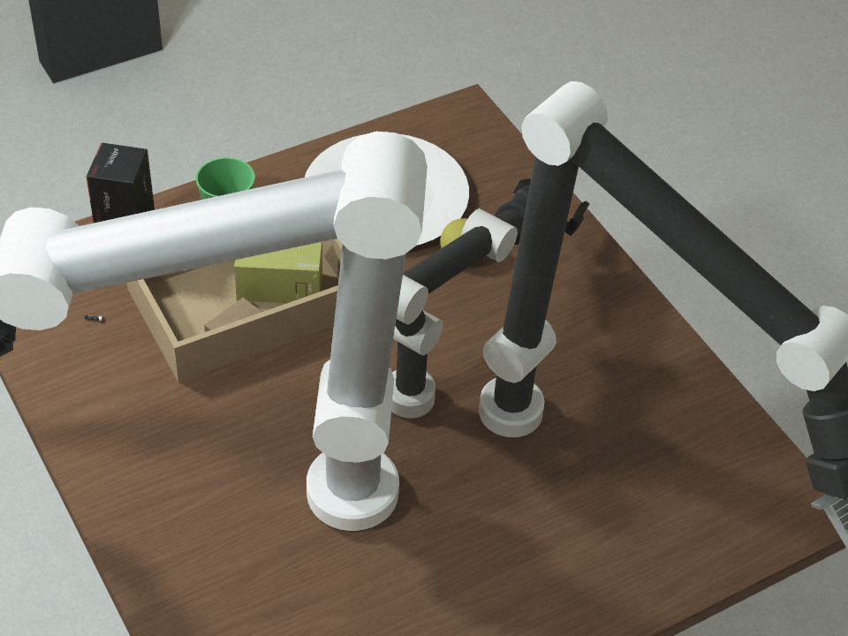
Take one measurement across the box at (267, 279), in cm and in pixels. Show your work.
Physical span ≈ 13.3 cm
Endpoints: (236, 286), (321, 268)
Span in pixels = √((321 − 236)² + (286 − 268)²) = 87 px
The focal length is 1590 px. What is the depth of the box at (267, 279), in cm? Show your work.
Depth = focal length × physical span ÷ span in pixels = 1590 × 13.3 ÷ 87 = 243.1 cm
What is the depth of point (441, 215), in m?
2.483
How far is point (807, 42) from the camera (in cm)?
429.5
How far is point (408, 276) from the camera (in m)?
2.036
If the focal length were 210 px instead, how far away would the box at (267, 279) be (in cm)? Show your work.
Depth = focal length × physical span ÷ span in pixels = 210 × 13.3 ÷ 87 = 32.1 cm
